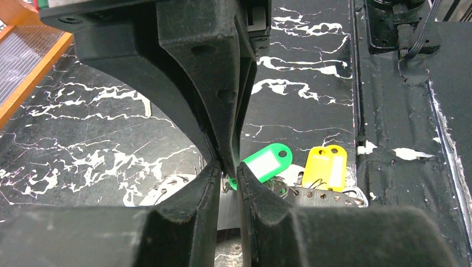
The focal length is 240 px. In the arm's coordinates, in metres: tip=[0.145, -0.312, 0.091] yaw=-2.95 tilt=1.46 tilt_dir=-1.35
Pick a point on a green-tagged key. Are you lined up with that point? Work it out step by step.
Green-tagged key: pixel (271, 159)
Spot straight below the gripper: (227, 164)
Gap right in the image ~ 0.027 m
Gap up in the image ~ 0.011 m
Image right, in the arm's axes = (cos(yaw), sin(yaw)) = (cos(-2.95), sin(-2.95)) = (-0.982, -0.190)
Image up, in the arm's axes = (-sin(yaw), cos(yaw)) = (0.190, -0.982)
Move = gap right * image right + gap up * image up = 0.027 * (-0.982, -0.190) + 0.011 * (0.190, -0.982) = (-0.024, -0.016) m
Goal = tip + move = (0.145, -0.312) + (-0.024, -0.016) = (0.121, -0.328) m
Length of the move = sqrt((-0.024)**2 + (-0.016)**2) = 0.029 m
Lined up (within 0.02 m)? 0.029 >= 0.02, so no
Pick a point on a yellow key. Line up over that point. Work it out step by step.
Yellow key: pixel (327, 161)
Spot straight below the gripper: (227, 164)
Gap right in the image ~ 0.074 m
Gap up in the image ~ 0.029 m
Image right, in the arm's axes = (cos(yaw), sin(yaw)) = (cos(-2.95), sin(-2.95)) = (-0.982, -0.190)
Image up, in the arm's axes = (-sin(yaw), cos(yaw)) = (0.190, -0.982)
Move = gap right * image right + gap up * image up = 0.074 * (-0.982, -0.190) + 0.029 * (0.190, -0.982) = (-0.067, -0.043) m
Goal = tip + move = (0.145, -0.312) + (-0.067, -0.043) = (0.078, -0.355) m
Length of the move = sqrt((-0.067)**2 + (-0.043)**2) = 0.080 m
Already lined up (within 0.02 m)? 0.080 >= 0.02, so no
